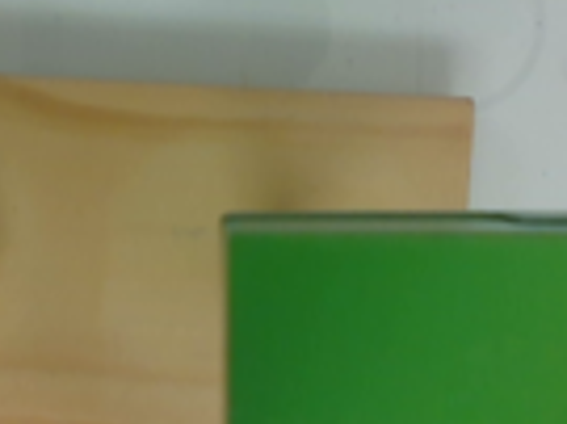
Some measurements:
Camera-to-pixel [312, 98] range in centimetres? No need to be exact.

30 cm.

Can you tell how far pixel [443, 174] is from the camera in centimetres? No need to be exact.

30 cm.

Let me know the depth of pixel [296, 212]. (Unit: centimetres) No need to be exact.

30 cm.

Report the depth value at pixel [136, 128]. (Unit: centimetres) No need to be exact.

30 cm.

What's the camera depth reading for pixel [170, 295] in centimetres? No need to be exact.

30 cm.

